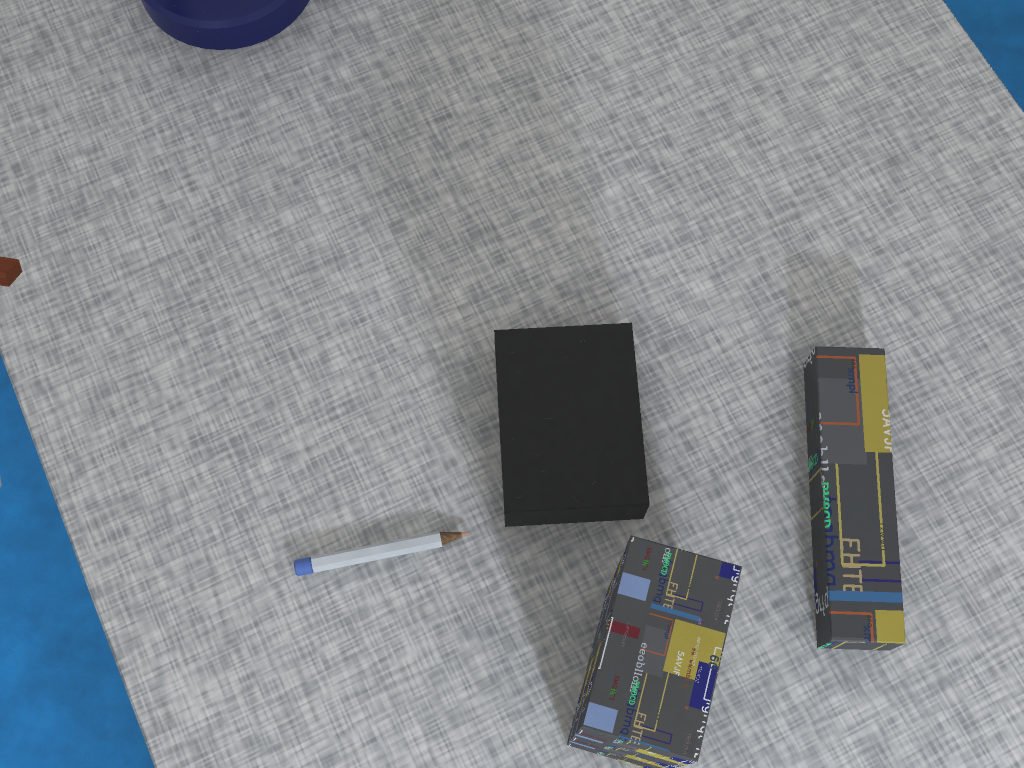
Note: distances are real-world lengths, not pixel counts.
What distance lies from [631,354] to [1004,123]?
14.07 inches

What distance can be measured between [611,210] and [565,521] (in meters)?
0.24

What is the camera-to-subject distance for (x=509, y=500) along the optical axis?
781 millimetres

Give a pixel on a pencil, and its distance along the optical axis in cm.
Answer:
(374, 552), 80.2 cm

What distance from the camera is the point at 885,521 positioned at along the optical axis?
0.78 m

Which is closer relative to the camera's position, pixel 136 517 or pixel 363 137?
pixel 136 517

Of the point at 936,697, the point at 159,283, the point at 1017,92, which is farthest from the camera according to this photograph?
the point at 1017,92

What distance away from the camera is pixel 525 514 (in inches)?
30.96

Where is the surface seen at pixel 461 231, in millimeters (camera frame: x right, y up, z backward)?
(-37, 111, -891)

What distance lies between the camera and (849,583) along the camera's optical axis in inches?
30.23

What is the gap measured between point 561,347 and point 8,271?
458mm

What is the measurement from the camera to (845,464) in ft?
2.60

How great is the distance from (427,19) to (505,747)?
1.799 feet

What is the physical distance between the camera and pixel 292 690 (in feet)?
2.57

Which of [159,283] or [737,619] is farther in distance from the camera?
[159,283]

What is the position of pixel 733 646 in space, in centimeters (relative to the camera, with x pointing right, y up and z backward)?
(14.4, -17.0, -79.2)

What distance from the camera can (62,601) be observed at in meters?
1.59

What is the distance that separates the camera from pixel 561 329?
0.82m
